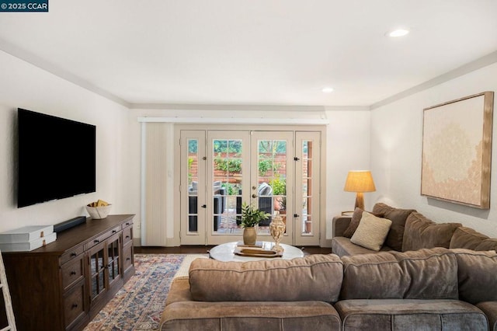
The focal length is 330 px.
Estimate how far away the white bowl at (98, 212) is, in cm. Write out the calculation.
Opposite edges: (86, 209), (111, 207)
Real size ~ 29.8 cm
Apparent size = sqrt((111 - 86)**2 + (209 - 207)**2) = 25 px
Depth = focal length * real size / apparent size = 330 * 29.8 / 25 = 393.4 cm
